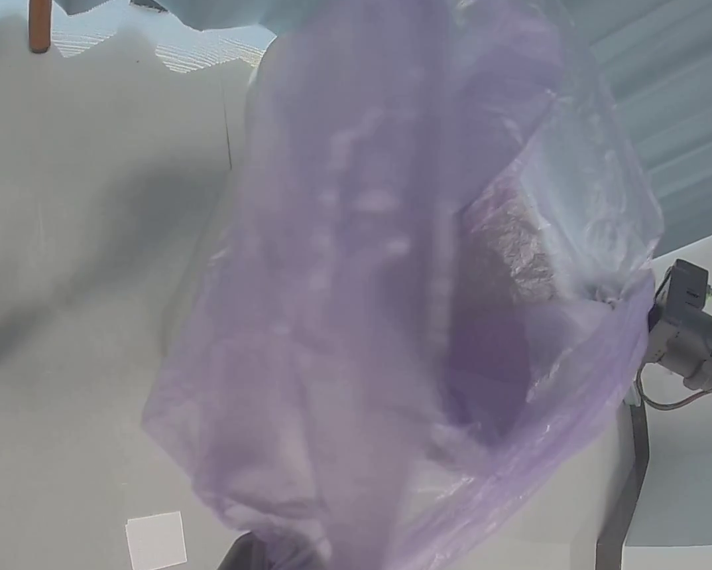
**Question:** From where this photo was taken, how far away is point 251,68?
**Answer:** 512 millimeters

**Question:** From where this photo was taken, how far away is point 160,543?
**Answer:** 188 millimeters

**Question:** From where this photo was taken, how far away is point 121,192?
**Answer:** 292 millimeters

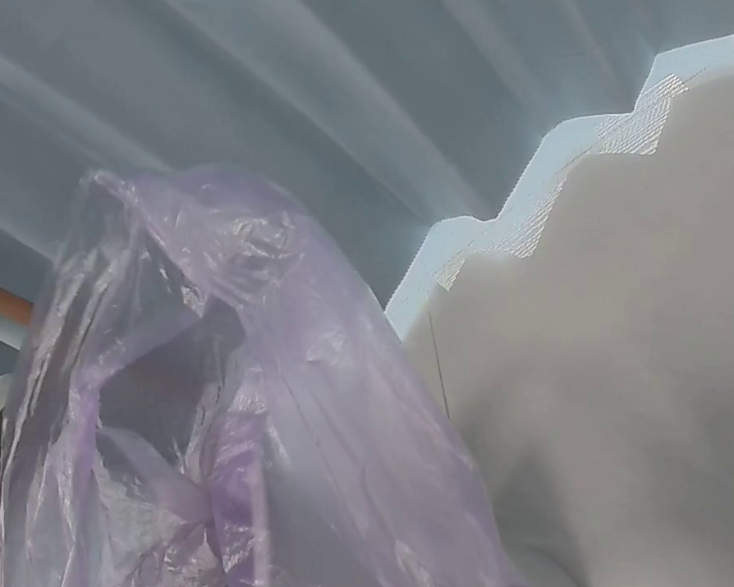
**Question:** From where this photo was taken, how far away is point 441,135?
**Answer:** 465 millimeters

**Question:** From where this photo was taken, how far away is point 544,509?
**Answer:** 276 millimeters

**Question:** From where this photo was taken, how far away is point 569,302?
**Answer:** 369 millimeters

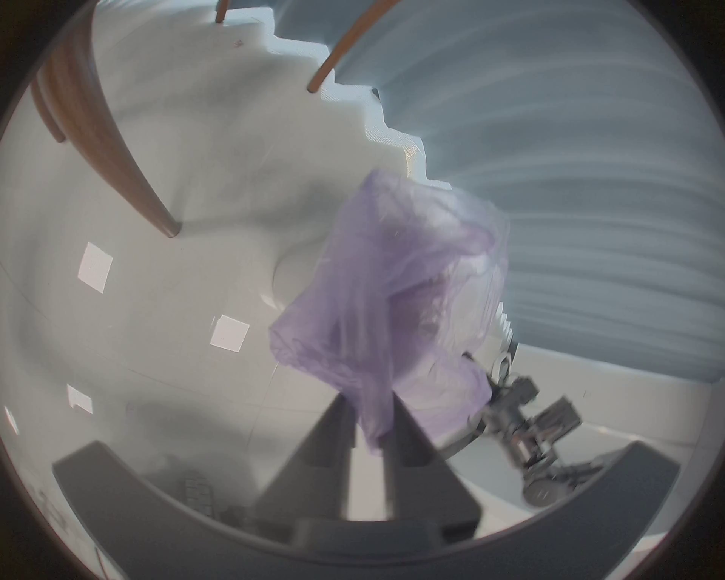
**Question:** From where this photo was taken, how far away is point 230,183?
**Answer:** 282 millimeters

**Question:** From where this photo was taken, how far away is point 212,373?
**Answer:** 290 millimeters

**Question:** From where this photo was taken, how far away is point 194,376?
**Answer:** 269 millimeters

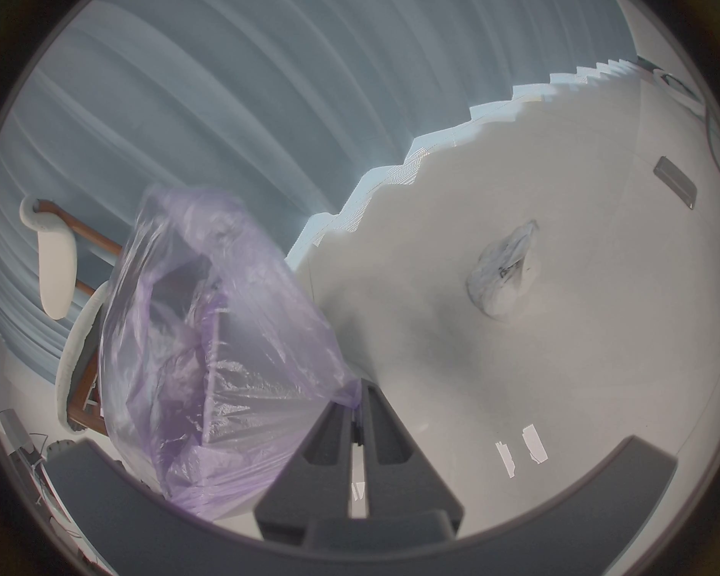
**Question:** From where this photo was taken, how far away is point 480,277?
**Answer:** 222 millimeters

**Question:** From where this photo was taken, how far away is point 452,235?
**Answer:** 313 millimeters

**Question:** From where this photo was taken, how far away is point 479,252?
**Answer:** 273 millimeters

